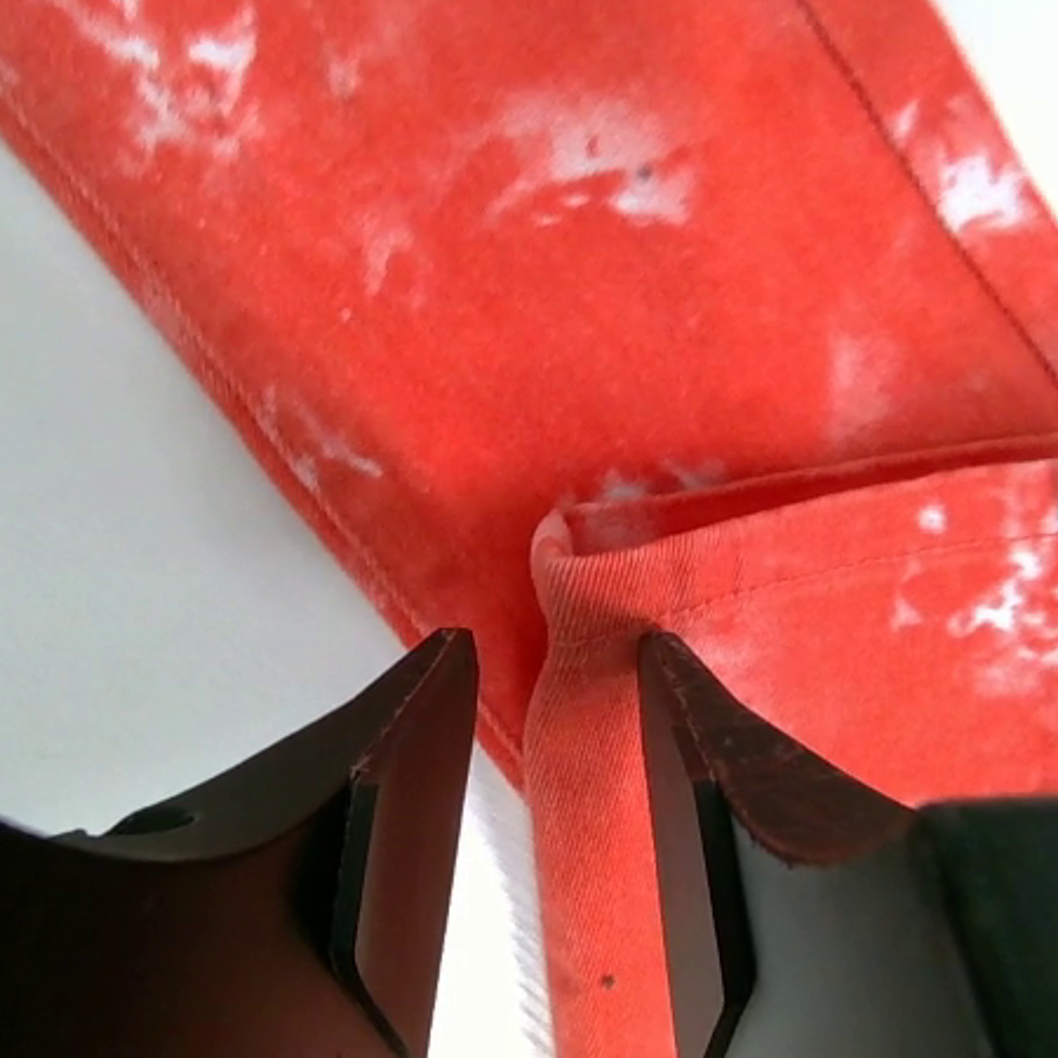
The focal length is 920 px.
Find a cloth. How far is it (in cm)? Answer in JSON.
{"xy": [682, 276], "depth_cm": 16.3}
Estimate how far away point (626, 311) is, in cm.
16.3
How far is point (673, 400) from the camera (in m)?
0.17
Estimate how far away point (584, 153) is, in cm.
15.9
